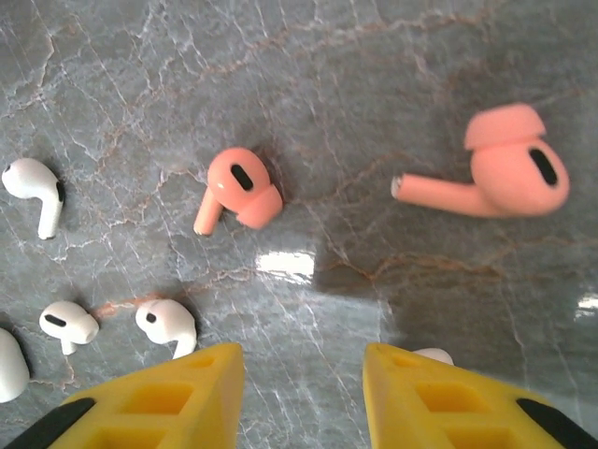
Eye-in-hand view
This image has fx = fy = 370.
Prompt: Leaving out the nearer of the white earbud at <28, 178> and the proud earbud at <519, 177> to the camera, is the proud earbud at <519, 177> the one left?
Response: No.

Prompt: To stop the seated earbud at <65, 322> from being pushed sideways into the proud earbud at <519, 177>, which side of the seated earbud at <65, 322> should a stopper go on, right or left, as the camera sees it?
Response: Right.

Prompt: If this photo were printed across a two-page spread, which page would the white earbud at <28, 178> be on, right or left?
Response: Left.

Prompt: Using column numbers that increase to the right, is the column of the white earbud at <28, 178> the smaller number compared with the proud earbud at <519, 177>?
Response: Yes.

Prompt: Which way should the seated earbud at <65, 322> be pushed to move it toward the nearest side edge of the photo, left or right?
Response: Left.

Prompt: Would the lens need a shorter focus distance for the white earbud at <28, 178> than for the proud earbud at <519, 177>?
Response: No.

